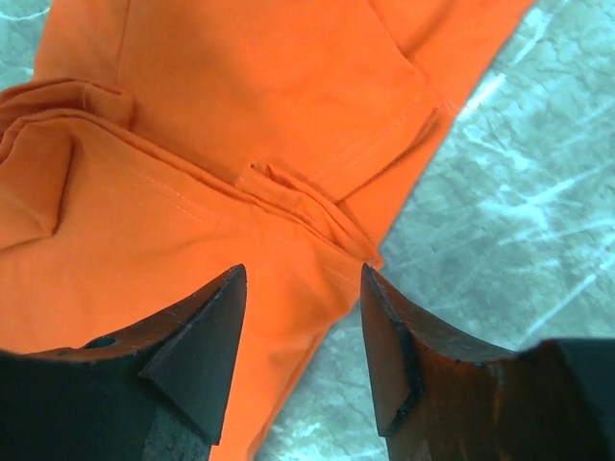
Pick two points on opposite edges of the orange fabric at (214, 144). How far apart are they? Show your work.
Real size ~ 22.2 cm
Edge pixels: (40, 44), (381, 240)
Size in pixels = sqrt((381 - 40)**2 + (240 - 44)**2) = 393 px
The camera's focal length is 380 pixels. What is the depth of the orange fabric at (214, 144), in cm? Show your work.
Distance = focal length * real size / size in pixels = 380 * 22.2 / 393 = 21.5 cm
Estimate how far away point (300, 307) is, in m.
0.194
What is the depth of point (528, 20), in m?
0.183
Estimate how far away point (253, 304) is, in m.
0.198
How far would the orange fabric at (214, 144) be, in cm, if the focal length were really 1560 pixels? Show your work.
Distance = focal length * real size / size in pixels = 1560 * 22.2 / 393 = 88.1 cm
